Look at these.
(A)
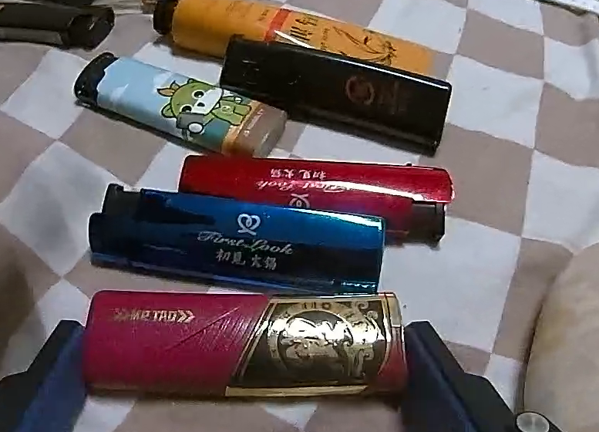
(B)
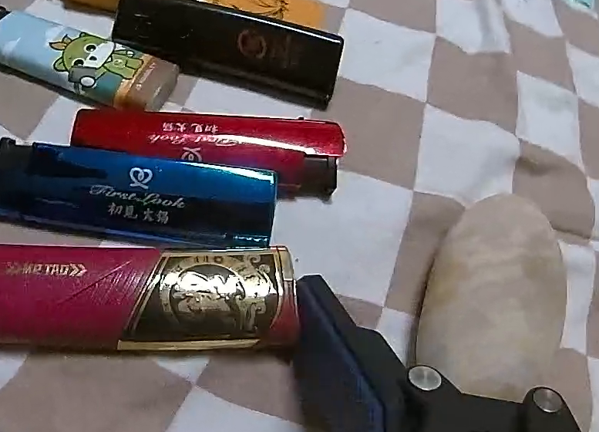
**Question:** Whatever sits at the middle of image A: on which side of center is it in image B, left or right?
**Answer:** left

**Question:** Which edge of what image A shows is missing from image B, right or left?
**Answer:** left

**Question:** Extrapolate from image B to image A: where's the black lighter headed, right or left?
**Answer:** right

